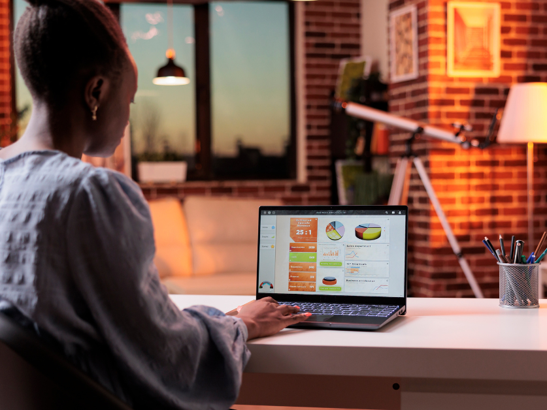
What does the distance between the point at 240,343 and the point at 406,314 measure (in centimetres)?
51

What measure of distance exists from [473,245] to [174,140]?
8.91 feet

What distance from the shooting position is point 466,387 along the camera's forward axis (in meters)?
1.16

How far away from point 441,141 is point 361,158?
1.31 m

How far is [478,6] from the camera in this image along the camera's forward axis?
12.7 ft

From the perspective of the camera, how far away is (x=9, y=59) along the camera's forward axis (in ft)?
17.0

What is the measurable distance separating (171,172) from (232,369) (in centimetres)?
437

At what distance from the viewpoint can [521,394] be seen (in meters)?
1.15

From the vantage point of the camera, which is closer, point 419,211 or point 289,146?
point 419,211

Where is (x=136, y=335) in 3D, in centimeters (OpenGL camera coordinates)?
(-19, -18, -88)

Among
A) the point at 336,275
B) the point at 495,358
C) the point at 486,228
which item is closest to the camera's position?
the point at 495,358

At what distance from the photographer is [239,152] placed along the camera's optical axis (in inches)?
221

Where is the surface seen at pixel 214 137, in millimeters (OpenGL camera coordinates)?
(-518, 588, -5561)

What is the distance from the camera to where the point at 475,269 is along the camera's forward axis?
156 inches

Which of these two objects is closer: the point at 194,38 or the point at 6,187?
the point at 6,187

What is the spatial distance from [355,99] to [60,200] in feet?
13.8

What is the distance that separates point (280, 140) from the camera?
5.69 m

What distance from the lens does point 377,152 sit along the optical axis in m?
4.69

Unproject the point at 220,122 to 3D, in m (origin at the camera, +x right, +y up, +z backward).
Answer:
(-0.46, 0.72, -5.56)

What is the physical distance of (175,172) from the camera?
5.29m

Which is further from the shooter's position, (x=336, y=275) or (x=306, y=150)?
(x=306, y=150)

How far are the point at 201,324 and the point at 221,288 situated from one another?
277 cm

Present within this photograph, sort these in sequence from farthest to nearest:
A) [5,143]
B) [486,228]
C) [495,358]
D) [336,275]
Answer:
[5,143], [486,228], [336,275], [495,358]
